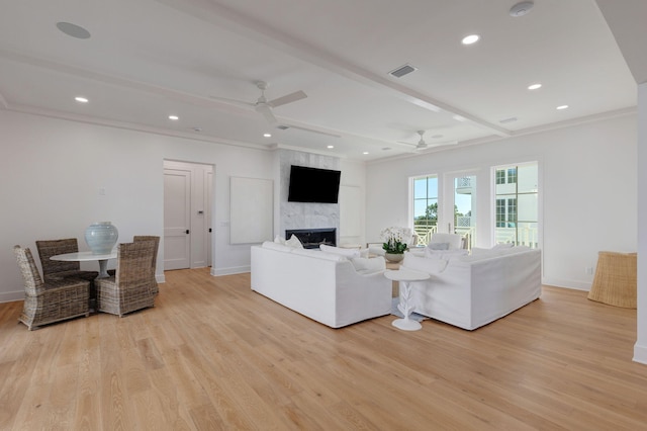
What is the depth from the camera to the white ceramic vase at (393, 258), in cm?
501.2
